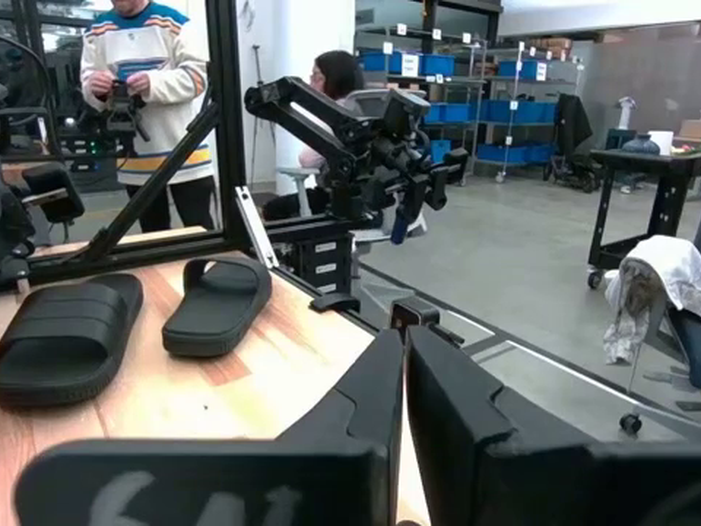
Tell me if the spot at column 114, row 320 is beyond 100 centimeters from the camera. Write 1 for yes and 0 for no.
0
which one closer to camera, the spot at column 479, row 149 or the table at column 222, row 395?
the table at column 222, row 395
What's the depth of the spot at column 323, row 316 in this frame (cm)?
58.9 centimeters
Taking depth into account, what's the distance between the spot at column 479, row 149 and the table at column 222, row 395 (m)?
6.338 meters
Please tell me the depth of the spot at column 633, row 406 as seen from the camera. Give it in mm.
1901 millimeters
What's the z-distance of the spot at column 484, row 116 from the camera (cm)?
589.4 centimeters
